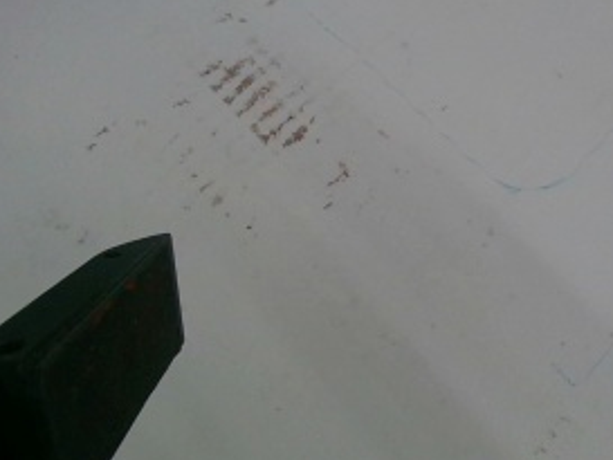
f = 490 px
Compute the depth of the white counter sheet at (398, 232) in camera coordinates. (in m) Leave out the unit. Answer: 0.249
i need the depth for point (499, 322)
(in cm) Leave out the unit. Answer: 23.1
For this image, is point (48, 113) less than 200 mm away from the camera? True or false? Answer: False
